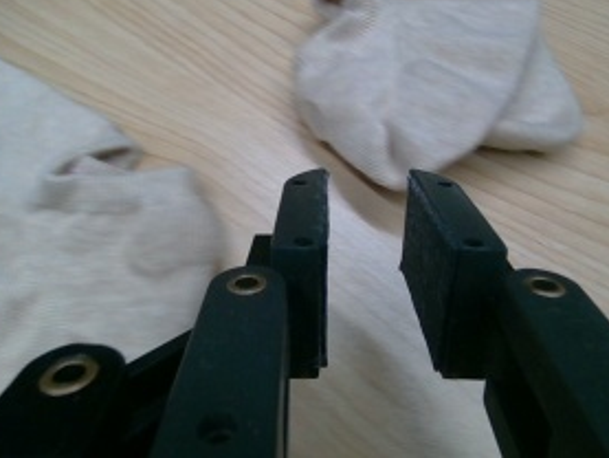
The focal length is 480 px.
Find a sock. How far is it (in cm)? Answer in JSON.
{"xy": [429, 78], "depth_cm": 14.7}
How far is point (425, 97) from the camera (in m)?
0.14
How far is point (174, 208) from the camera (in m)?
0.14
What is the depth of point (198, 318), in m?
0.07
